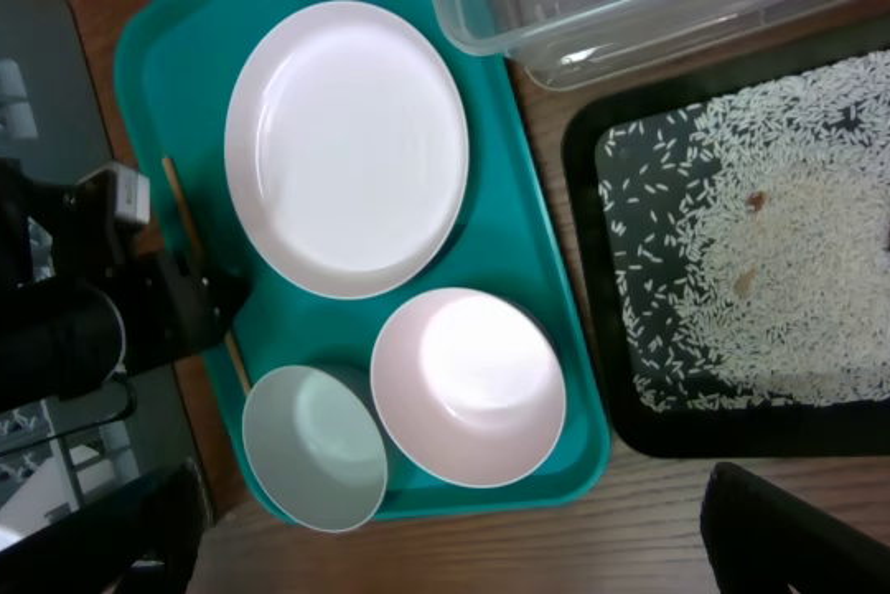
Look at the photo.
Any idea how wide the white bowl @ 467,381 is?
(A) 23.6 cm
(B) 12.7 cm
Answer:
B
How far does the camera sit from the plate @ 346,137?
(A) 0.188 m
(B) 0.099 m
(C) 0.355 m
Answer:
C
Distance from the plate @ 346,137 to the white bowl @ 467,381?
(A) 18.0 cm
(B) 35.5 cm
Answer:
A
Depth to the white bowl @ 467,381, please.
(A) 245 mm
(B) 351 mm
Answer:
B
